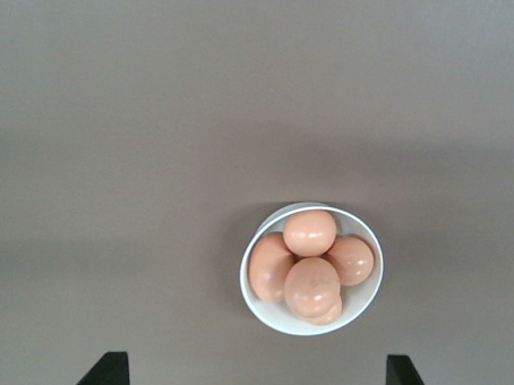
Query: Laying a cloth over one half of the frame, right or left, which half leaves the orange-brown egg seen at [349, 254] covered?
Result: right
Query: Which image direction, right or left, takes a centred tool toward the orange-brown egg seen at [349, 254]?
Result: right
